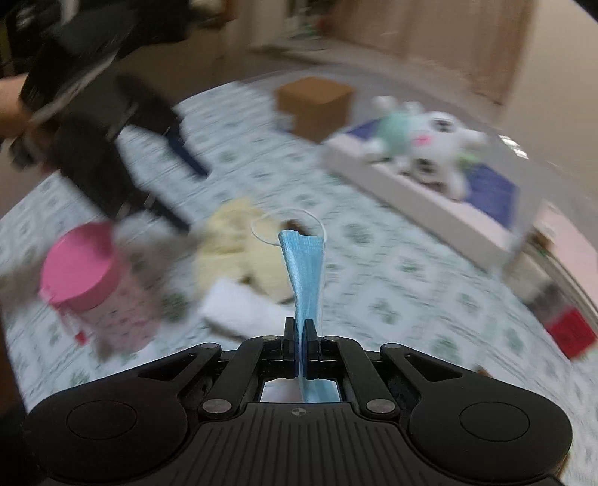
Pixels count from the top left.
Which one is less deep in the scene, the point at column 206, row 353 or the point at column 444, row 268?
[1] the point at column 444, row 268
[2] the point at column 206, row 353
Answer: [2] the point at column 206, row 353
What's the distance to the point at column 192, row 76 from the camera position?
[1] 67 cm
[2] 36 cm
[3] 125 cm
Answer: [3] 125 cm
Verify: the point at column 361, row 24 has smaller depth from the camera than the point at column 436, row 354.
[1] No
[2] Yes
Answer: [1] No
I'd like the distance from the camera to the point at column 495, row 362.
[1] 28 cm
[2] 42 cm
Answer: [1] 28 cm
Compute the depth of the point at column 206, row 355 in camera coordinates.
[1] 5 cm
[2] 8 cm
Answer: [2] 8 cm
